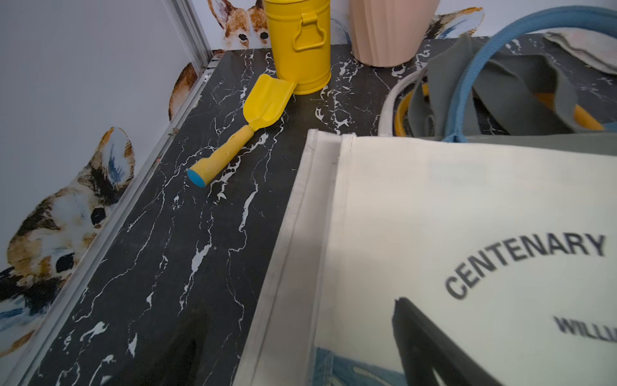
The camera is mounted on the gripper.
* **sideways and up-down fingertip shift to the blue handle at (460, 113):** Right 13.2 centimeters; up 5.9 centimeters.
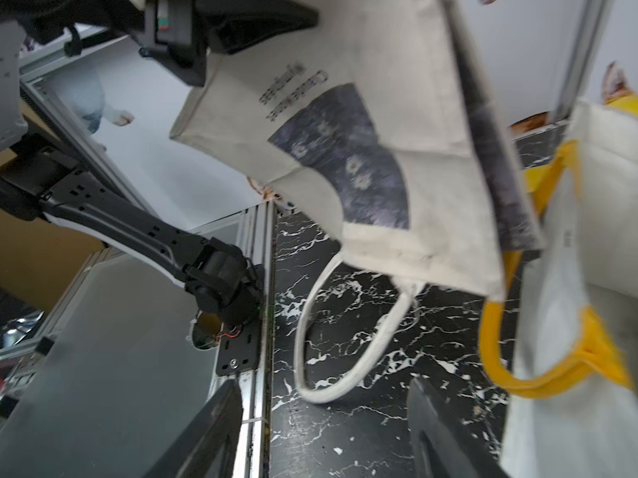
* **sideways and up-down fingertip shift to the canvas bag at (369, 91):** Right 2.8 centimeters; up 8.4 centimeters.
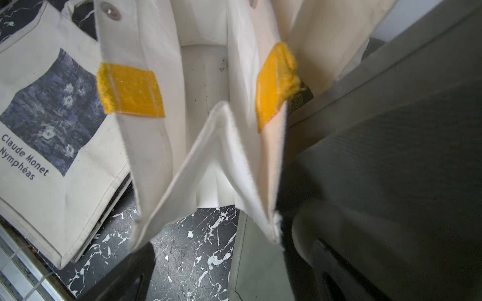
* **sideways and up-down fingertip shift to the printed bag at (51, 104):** Left 34.4 centimeters; up 2.4 centimeters.
